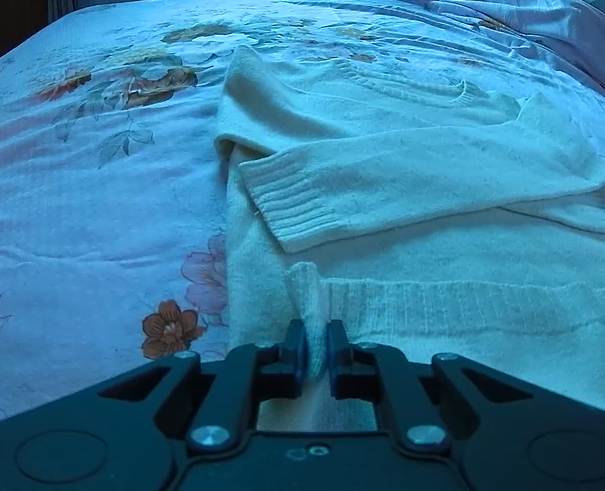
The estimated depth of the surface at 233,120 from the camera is 279 mm.
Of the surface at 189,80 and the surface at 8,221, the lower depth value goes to the surface at 8,221.
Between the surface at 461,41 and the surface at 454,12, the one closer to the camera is the surface at 461,41.
